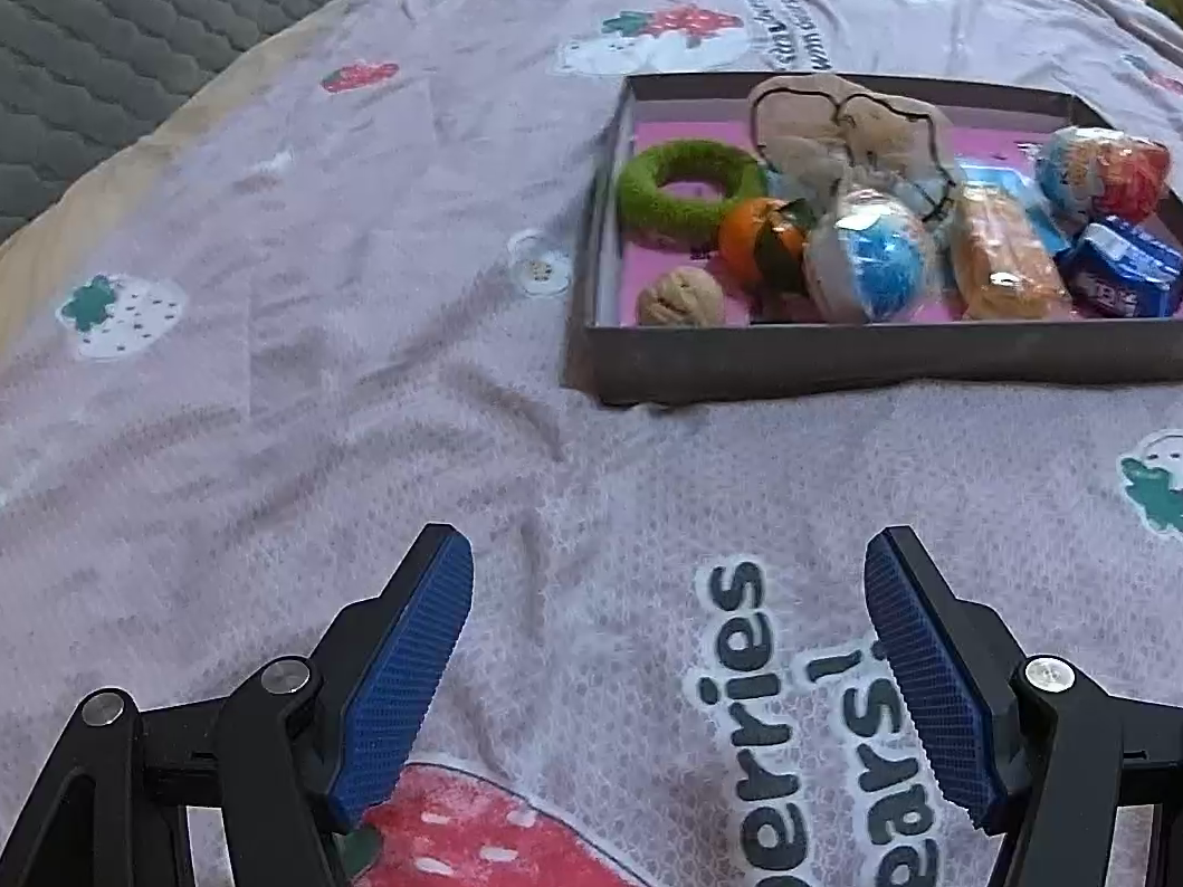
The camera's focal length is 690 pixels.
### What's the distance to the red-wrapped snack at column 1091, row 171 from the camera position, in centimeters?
29.3cm.

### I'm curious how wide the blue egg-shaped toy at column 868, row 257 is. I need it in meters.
0.044m.

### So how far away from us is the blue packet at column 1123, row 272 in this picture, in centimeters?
25.5cm.

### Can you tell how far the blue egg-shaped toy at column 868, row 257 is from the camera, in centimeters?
22.7cm.

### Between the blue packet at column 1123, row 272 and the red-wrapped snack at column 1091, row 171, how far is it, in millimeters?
69mm.

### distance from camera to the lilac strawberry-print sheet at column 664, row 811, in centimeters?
14.3cm.

